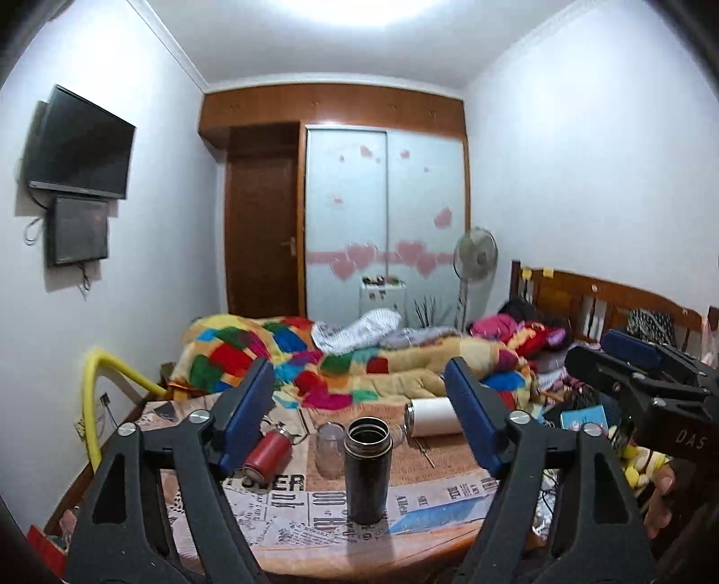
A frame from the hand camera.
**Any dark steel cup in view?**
yes

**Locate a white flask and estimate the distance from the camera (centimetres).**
(x=432, y=416), 51.5 cm

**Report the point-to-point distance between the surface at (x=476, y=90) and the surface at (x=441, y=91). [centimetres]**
36.5 cm

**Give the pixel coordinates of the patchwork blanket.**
(x=279, y=355)

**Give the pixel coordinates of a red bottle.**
(x=268, y=449)

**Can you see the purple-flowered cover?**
no

